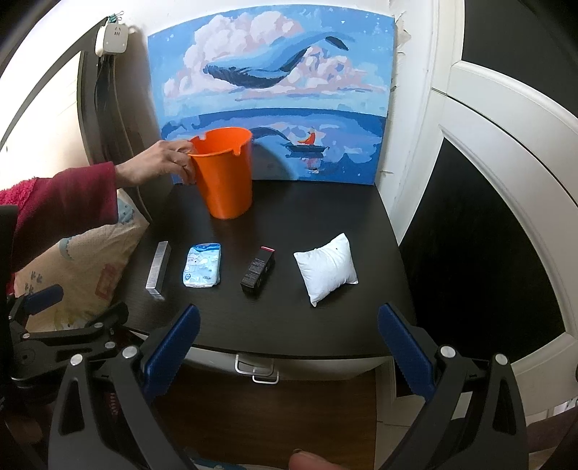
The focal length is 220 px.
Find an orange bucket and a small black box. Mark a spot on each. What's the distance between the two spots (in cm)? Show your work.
Orange bucket: pixel (221, 160), depth: about 31.2 cm
Small black box: pixel (257, 271), depth: about 31.3 cm
Difference across the image: about 17.6 cm
Depth difference = 31.3 - 31.2 = 0.1 cm
Straight-line distance = sqrt(difference across the image^2 + depth difference^2) = sqrt(17.6^2 + 0.1^2) = 17.6 cm
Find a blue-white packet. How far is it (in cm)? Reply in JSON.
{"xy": [203, 258], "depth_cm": 34.2}
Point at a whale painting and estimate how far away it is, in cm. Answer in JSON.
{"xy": [302, 75], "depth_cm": 32.7}
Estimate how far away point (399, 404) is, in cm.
41.0
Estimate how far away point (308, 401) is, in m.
0.586
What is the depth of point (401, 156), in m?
0.464
